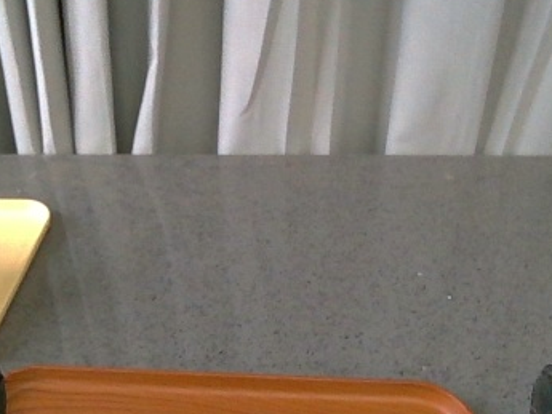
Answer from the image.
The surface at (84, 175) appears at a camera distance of 0.653 metres.
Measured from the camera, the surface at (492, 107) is 0.683 metres away.
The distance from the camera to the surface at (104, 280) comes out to 0.504 metres.
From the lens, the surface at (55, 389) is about 0.399 metres away.
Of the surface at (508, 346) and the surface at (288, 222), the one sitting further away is the surface at (288, 222).
